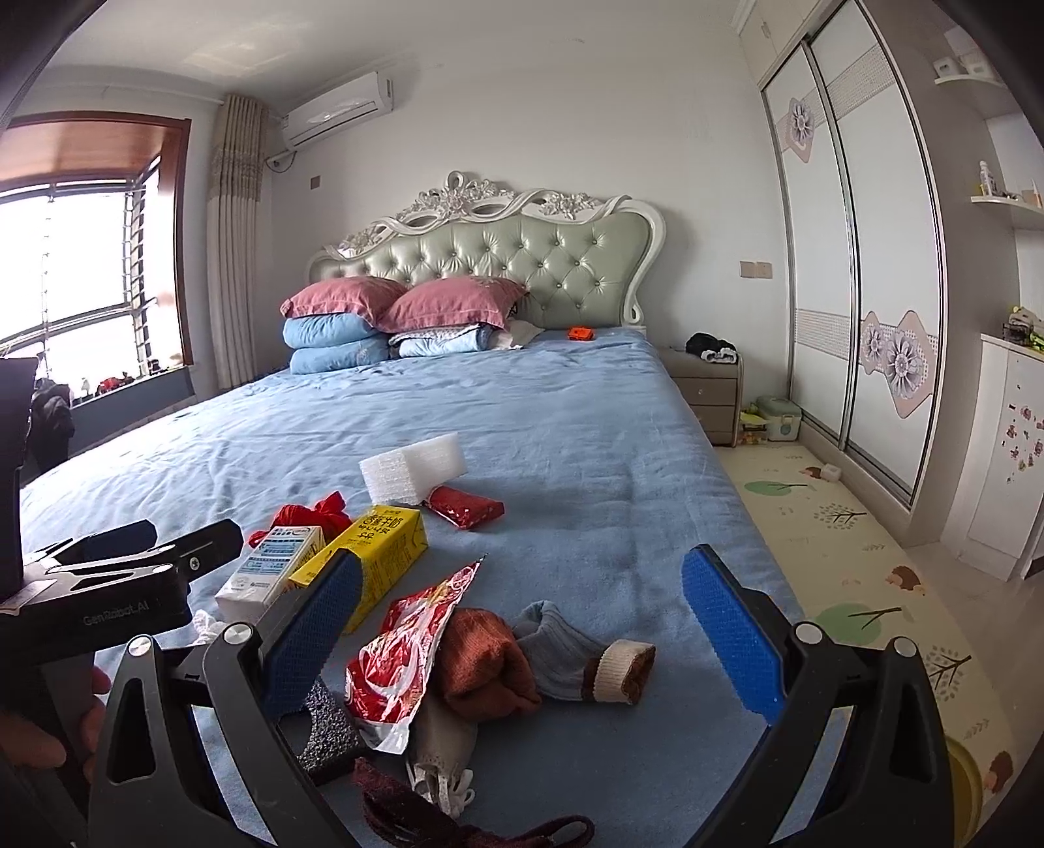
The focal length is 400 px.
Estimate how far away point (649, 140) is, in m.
1.634
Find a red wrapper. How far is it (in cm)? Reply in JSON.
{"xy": [462, 507], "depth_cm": 37.2}
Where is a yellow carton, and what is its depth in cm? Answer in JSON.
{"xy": [385, 537], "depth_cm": 28.7}
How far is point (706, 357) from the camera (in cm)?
166.8
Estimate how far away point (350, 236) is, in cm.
209.7
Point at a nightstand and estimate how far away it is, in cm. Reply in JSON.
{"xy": [712, 390], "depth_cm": 168.2}
